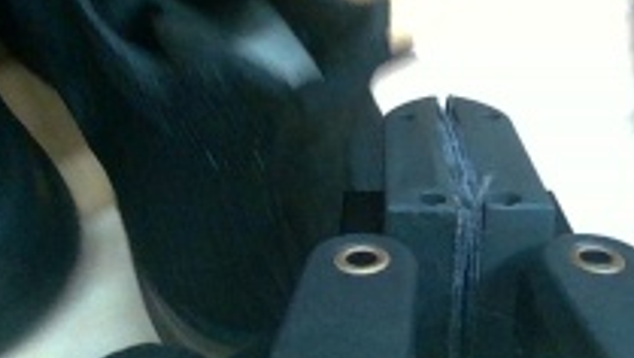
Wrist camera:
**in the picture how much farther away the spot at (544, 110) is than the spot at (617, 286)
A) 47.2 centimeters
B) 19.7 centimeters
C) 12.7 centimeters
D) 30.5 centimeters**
B

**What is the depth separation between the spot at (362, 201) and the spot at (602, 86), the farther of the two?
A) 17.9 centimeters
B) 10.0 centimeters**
A

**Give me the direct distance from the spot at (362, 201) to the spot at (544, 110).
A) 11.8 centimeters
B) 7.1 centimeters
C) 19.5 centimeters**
C

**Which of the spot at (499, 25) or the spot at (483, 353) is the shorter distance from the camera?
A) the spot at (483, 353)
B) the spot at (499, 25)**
A

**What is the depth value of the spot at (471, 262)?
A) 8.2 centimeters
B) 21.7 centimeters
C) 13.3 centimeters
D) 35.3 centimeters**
A

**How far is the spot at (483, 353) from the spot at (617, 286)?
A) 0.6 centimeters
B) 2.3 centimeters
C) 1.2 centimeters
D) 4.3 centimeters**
B

